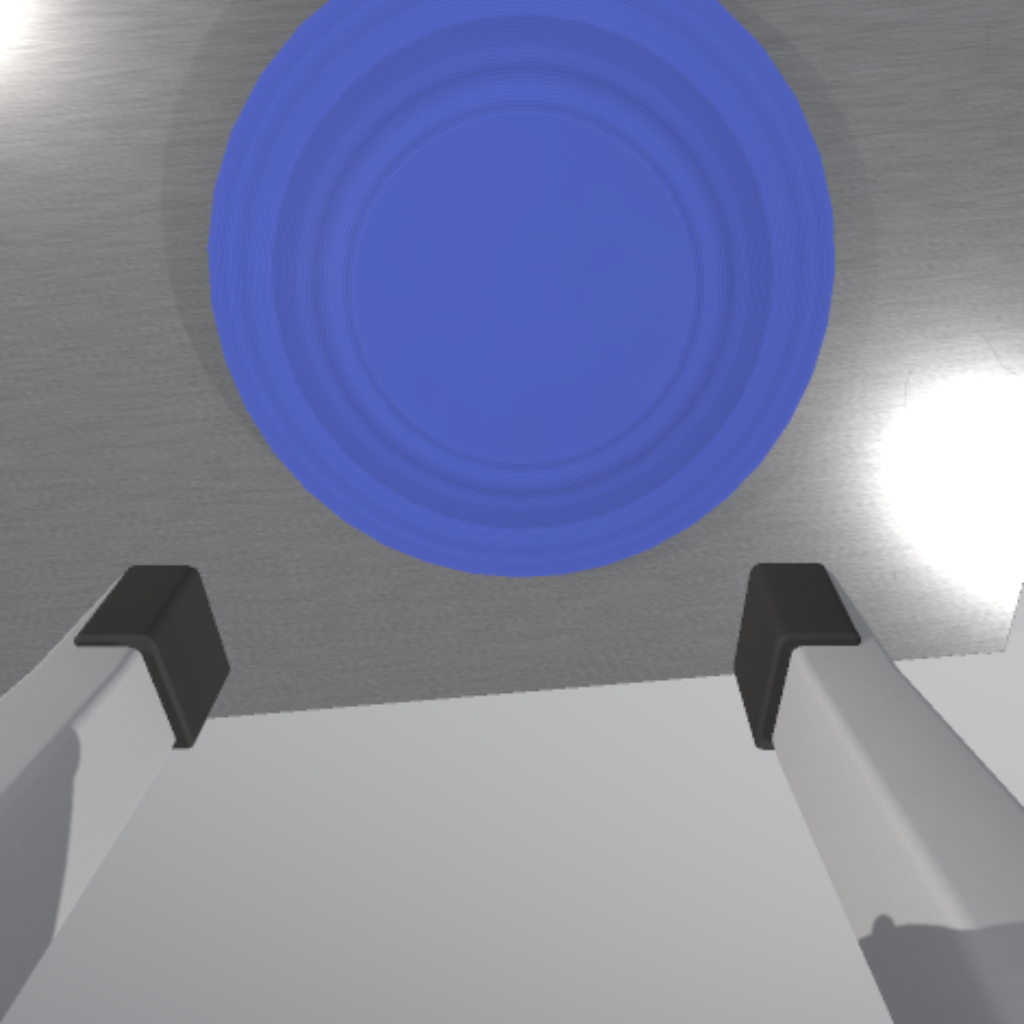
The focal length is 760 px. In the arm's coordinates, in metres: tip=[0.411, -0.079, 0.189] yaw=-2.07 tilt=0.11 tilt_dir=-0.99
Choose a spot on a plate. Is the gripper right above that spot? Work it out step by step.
Plate: at (520, 270)
Going straight down, the gripper lands at: (494, 281)
Gap right in the image ≈ 0.011 m
Gap up in the image ≈ 0.004 m
Image right, in the arm's axes = (cos(yaw), sin(yaw)) = (cos(-2.07), sin(-2.07)) = (-0.479, -0.878)
Image up, in the arm's axes = (-sin(yaw), cos(yaw)) = (0.878, -0.479)
Move = gap right · image right + gap up · image up = 0.011 · (-0.479, -0.878) + 0.004 · (0.878, -0.479) = (-0.002, -0.012) m
Target = tip + move = (0.411, -0.079) + (-0.002, -0.012) = (0.409, -0.091) m
Distance to move = √((-0.002)² + (-0.012)²) = 0.012 m
Lined up (within 0.02 m)? 0.012 < 0.02, so yes
